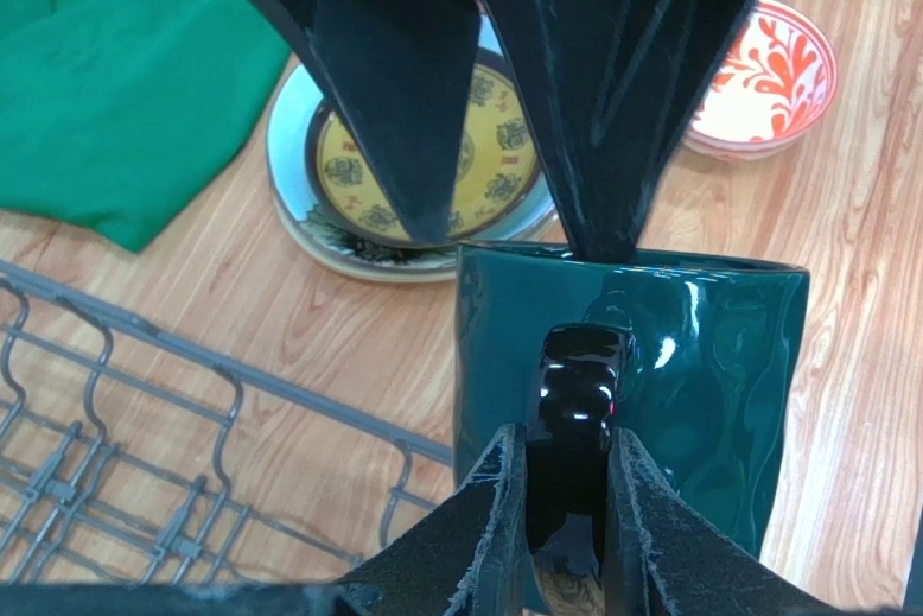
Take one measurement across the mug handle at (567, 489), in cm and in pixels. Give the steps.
Actual size ~ 5.7 cm
Opposite edges: (554, 615), (586, 324)
Apparent size = sqrt((586 - 554)**2 + (615 - 324)**2) = 293 px
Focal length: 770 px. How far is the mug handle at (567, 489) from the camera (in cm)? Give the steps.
Depth = focal length * actual size / apparent size = 770 * 5.7 / 293 = 15.0 cm
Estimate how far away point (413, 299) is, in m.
0.478
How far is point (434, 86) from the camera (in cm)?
24.2
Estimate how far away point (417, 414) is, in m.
0.450
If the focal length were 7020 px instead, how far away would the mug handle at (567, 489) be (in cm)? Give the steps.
Depth = focal length * actual size / apparent size = 7020 * 5.7 / 293 = 136.6 cm
